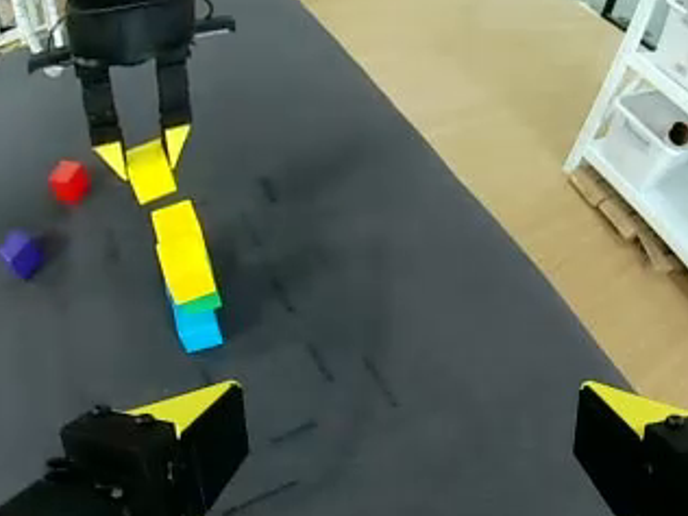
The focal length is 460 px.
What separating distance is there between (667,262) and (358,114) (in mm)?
1281

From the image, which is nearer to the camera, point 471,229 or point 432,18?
point 471,229

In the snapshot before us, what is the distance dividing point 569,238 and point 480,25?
146.4 centimetres

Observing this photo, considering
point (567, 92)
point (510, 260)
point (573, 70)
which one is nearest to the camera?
point (510, 260)

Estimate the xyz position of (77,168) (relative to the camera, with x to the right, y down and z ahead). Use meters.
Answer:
(-0.279, -0.084, 0.411)

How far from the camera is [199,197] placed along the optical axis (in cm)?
43.7

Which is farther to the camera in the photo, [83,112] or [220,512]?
[83,112]

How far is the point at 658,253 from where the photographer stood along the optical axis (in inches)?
49.79

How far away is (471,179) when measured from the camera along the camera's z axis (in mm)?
1497

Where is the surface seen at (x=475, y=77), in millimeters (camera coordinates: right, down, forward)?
(566, -804, 1871)

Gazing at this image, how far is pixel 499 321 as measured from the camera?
0.368 m

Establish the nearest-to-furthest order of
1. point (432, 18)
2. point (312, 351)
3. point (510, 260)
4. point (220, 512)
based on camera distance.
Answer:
point (220, 512) → point (312, 351) → point (510, 260) → point (432, 18)

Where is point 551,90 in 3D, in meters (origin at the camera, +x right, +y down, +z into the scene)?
(0.940, -0.777, 1.866)

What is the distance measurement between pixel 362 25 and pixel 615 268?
1645 millimetres

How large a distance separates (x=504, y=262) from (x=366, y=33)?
1949 mm

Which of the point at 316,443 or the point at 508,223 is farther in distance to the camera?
the point at 508,223

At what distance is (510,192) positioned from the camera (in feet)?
4.829

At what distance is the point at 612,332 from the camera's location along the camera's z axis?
1155mm

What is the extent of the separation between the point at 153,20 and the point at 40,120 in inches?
17.63

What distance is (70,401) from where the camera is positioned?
306mm

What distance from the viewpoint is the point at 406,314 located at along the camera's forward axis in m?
0.370

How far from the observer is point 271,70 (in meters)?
0.577

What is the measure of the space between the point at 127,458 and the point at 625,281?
59.36 inches
